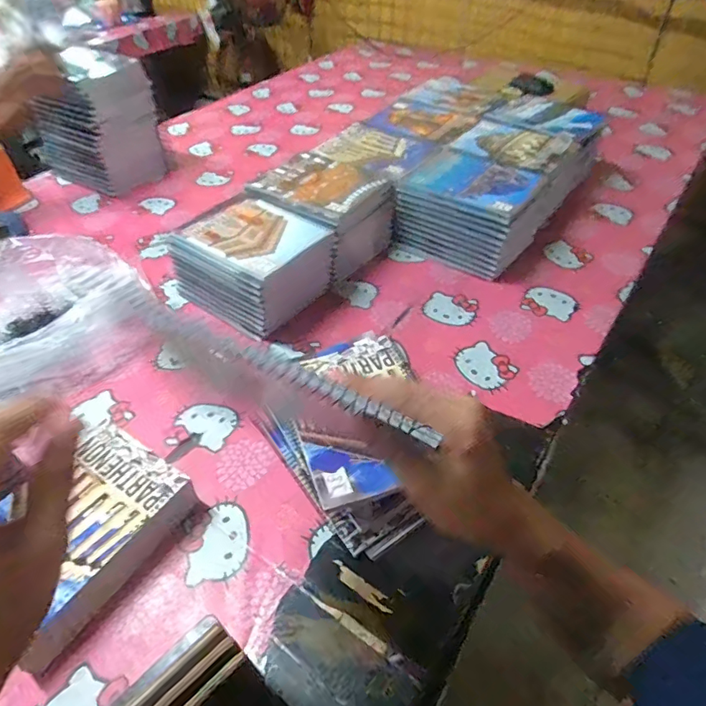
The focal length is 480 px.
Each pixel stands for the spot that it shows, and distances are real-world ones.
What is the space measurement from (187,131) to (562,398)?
1.20 meters

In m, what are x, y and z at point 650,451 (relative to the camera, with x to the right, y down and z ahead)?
(0.983, 0.326, 1.597)

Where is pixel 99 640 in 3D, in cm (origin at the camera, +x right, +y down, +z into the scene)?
(-23.4, 26.6, 44.8)

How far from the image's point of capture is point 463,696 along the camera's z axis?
22.89 inches

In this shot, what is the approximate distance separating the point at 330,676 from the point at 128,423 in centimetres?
38.6

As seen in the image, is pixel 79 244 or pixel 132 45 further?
pixel 132 45

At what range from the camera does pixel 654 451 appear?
62.77 inches

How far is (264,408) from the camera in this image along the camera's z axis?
623 mm

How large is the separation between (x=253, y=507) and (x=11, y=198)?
3.091 feet

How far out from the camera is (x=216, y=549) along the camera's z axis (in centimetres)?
50.3

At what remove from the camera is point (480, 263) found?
2.627ft

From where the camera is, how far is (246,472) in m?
0.56

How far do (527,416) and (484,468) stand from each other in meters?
0.36

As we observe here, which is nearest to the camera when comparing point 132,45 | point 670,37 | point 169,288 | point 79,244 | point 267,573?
point 267,573

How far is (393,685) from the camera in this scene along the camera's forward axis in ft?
1.37

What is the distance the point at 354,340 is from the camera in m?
0.63

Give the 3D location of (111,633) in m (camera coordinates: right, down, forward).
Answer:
(-0.226, 0.262, 0.452)

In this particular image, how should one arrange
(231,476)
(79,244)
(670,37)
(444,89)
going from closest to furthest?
(231,476) → (79,244) → (444,89) → (670,37)

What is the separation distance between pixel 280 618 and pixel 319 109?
1338 millimetres

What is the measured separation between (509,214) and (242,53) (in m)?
2.16

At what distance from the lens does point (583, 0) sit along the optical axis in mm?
1389

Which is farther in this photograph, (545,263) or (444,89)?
(444,89)
